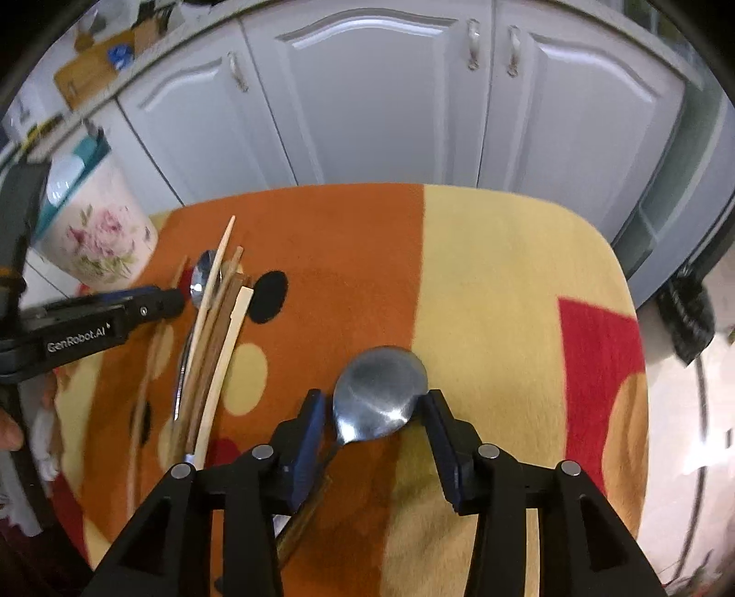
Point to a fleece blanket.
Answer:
(506, 276)

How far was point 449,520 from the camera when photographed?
0.10 meters

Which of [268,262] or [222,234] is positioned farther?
[222,234]

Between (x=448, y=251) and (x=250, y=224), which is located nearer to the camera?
(x=448, y=251)

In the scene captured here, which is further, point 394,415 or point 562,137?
point 562,137

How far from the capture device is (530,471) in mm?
67

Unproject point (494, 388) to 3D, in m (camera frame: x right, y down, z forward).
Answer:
(0.059, 0.029, 0.123)

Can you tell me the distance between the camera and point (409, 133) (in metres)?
0.48

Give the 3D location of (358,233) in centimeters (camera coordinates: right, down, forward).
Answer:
(-0.7, -6.0, 17.6)

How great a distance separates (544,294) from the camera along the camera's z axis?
0.14 m

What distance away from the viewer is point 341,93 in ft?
1.34

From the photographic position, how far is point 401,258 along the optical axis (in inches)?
6.39

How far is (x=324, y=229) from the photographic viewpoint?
0.596 ft

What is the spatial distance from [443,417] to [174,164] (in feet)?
3.03

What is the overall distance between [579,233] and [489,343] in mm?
122

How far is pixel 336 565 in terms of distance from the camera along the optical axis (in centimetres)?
9.5

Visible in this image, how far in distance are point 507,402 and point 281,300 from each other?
0.13m
